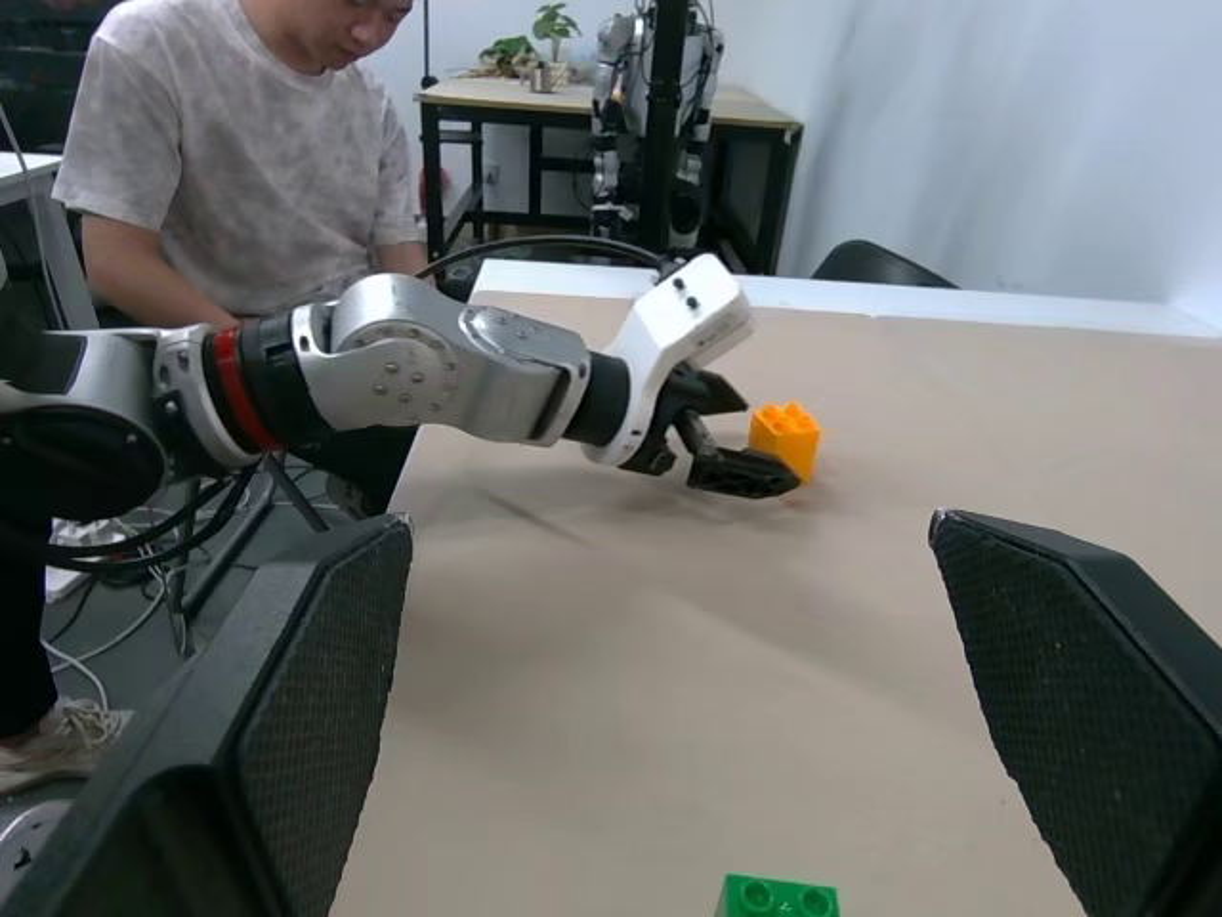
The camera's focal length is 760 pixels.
**Tell me how wide the orange-yellow cube at pixel column 787, row 430 is. No need to be exact. Don't use digits.**
Four centimetres

**How far into the scene is the orange-yellow cube at pixel column 787, row 430, counting from the camera? No need to be exact. Don't use digits.**
Forty-three centimetres

